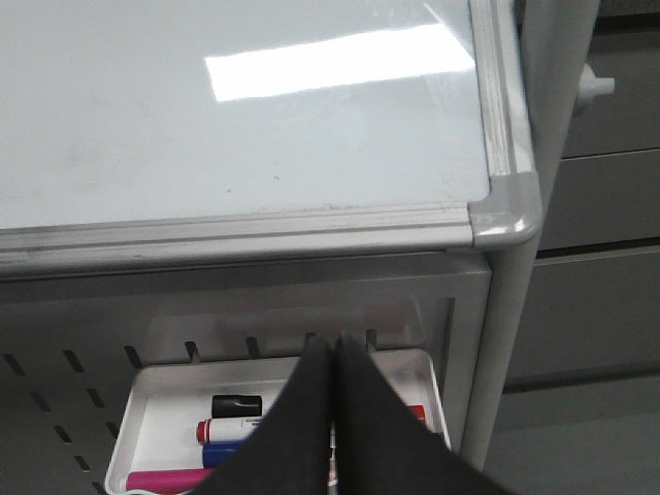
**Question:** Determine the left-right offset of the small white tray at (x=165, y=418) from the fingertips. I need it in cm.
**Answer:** That's 11.0 cm left.

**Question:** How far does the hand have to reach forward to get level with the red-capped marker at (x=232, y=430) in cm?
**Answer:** 15.4 cm ahead.

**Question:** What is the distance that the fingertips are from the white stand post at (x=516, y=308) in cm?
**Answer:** About 20.6 cm.

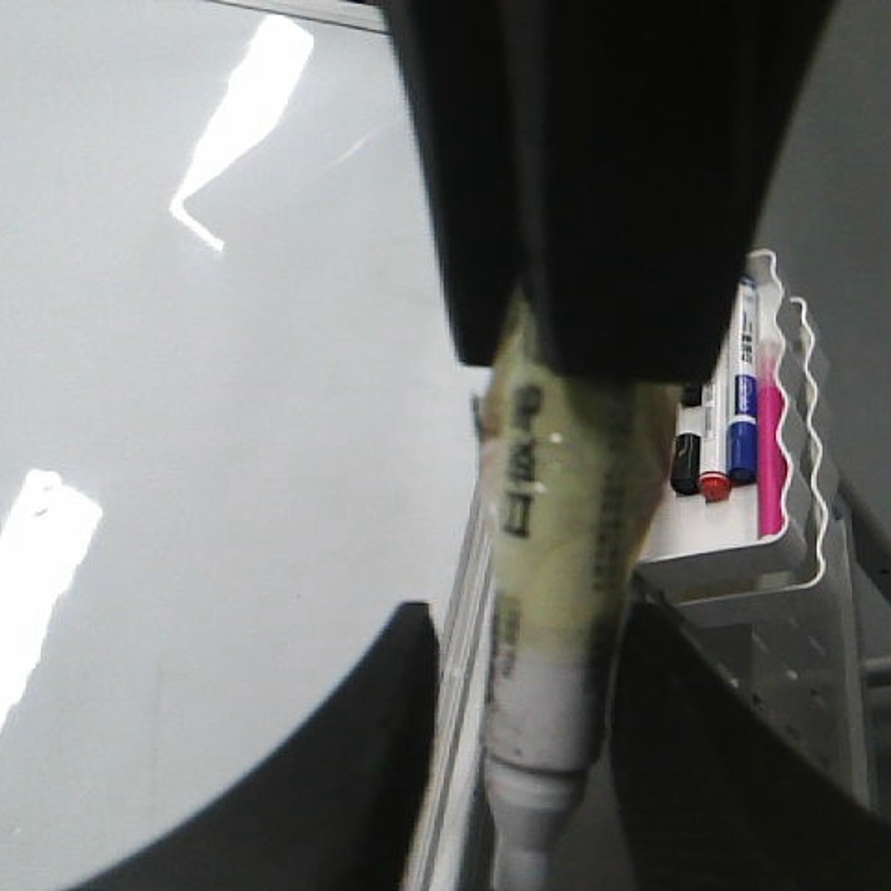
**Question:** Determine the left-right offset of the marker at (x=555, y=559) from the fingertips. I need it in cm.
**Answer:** That's 0.4 cm right.

